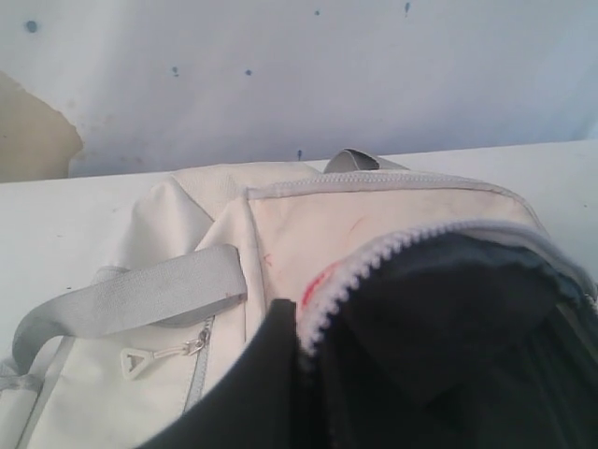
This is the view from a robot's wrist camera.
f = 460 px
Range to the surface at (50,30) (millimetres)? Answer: 410mm from the camera.
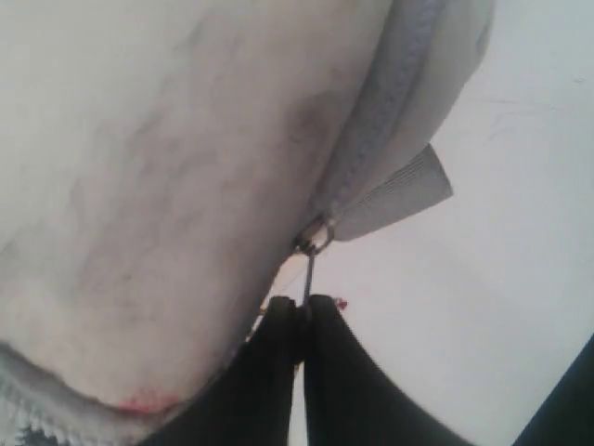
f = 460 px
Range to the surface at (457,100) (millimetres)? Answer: 275mm from the camera.
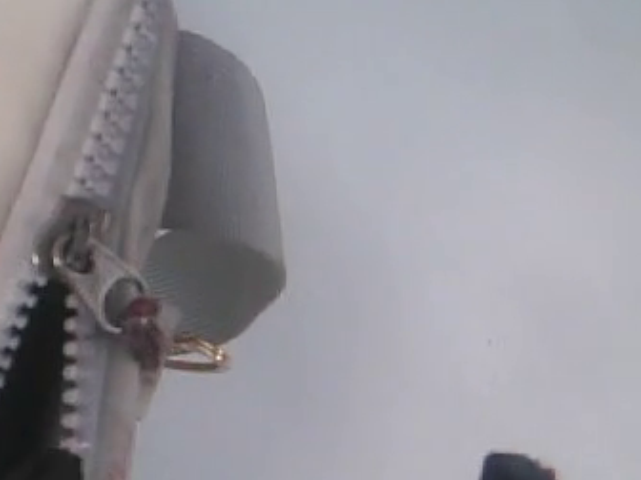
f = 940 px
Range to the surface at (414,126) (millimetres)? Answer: 385mm from the camera.
